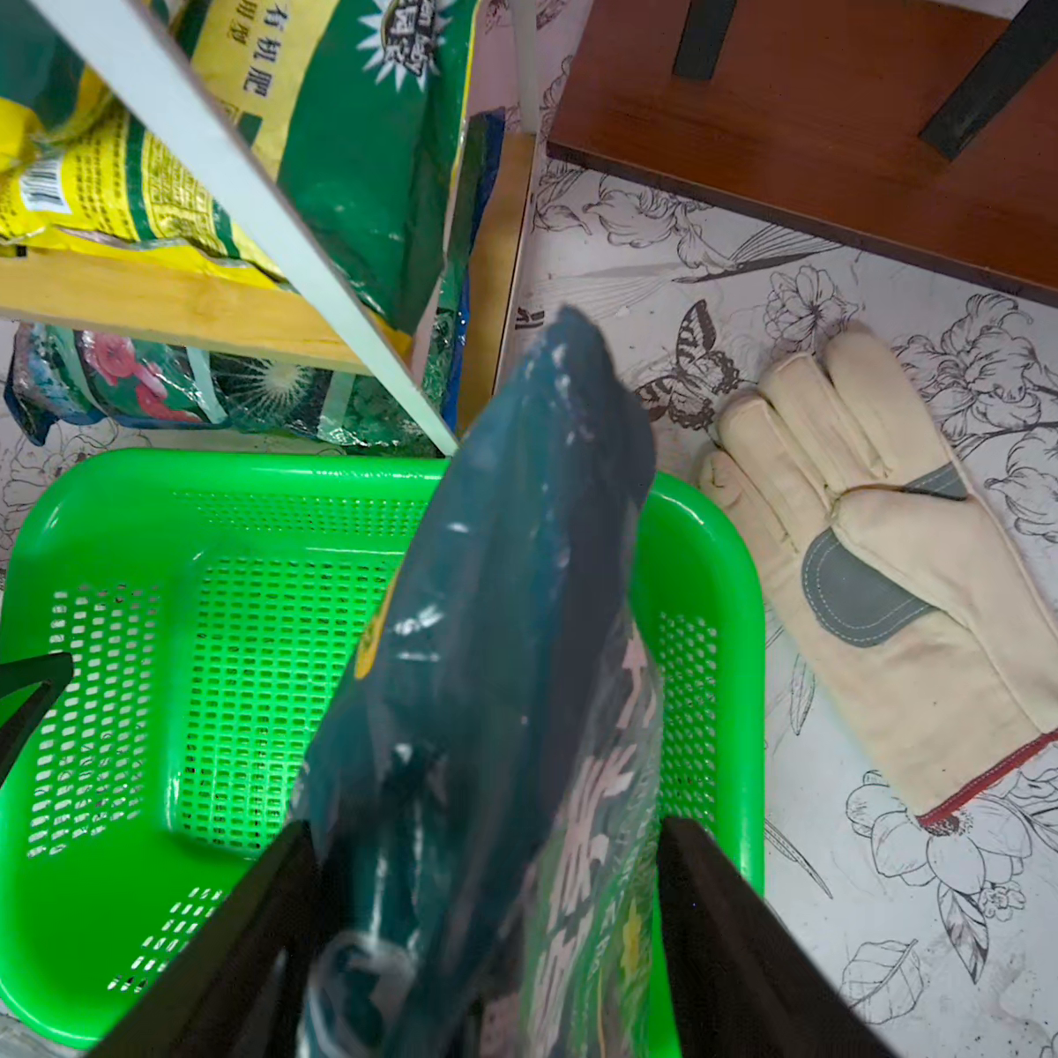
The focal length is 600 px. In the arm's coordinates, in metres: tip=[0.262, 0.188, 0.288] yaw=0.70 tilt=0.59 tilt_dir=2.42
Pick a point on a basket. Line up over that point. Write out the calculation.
Basket: at (75, 495)
Where the gripper would land: (497, 858)
Gap right in the picture ~ -0.238 m
Gap up in the picture ~ 0.085 m
Picture right, in the arm's axes = (cos(yaw), sin(yaw)) = (cos(0.70), sin(0.70)) = (0.765, 0.644)
Picture up, in the arm's axes = (-sin(yaw), cos(yaw)) = (-0.644, 0.765)
Move = gap right * picture right + gap up * picture up = -0.238 * (0.765, 0.644) + 0.085 * (-0.644, 0.765) = (-0.237, -0.088) m
Target = tip + move = (0.262, 0.188) + (-0.237, -0.088) = (0.025, 0.100) m
Length of the move = sqrt((-0.237)**2 + (-0.088)**2) = 0.253 m
Lined up already (within 0.02 m)? 0.253 >= 0.02, so no
